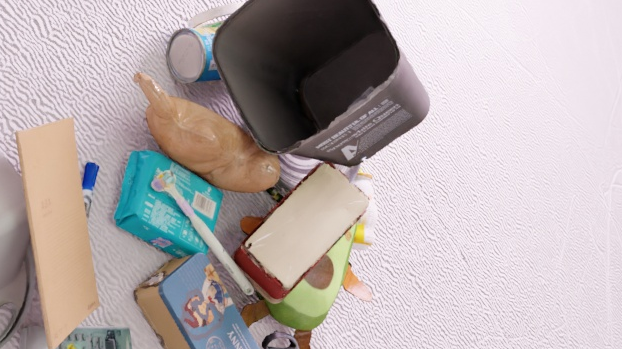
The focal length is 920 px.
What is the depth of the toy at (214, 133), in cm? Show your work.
Edges: (133, 80), (279, 171)
Real size across the line of sight ~ 20.4 cm
Size in pixels = sqrt((279 - 133)**2 + (171 - 80)**2) = 172 px
Distance from the camera = focal length * real size / size in pixels = 920 * 20.4 / 172 = 109.1 cm
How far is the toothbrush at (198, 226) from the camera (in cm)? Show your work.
Edges: (157, 174), (247, 297)
Real size across the line of sight ~ 17.8 cm
Size in pixels = sqrt((247 - 157)**2 + (297 - 174)**2) = 152 px
Distance from the camera = focal length * real size / size in pixels = 920 * 17.8 / 152 = 107.7 cm
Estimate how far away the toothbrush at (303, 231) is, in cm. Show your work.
Edges: (269, 270), (353, 186)
Real size across the line of sight ~ 16.4 cm
Size in pixels = sqrt((353 - 269)**2 + (270 - 186)**2) = 119 px
Distance from the camera = focal length * real size / size in pixels = 920 * 16.4 / 119 = 126.8 cm
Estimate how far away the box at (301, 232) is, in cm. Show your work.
Edges: (252, 280), (351, 181)
Real size across the line of sight ~ 17.0 cm
Size in pixels = sqrt((351 - 252)**2 + (280 - 181)**2) = 140 px
Distance from the camera = focal length * real size / size in pixels = 920 * 17.0 / 140 = 111.7 cm
